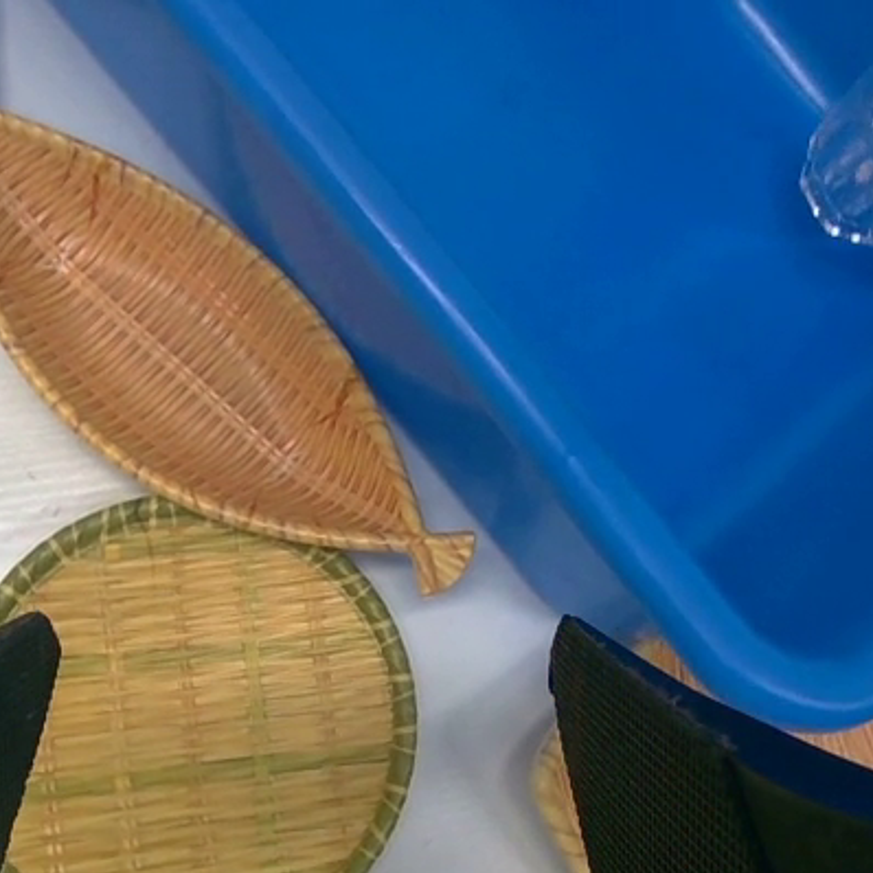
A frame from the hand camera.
<question>With x growing to the right, is centre_x minus the small tray at 224,766's x less than zero?</question>
<answer>No.</answer>
<question>From the point of view of a person staring straight into this camera, is the small tray at 224,766 toward their right or left?</question>
<answer>Right.</answer>
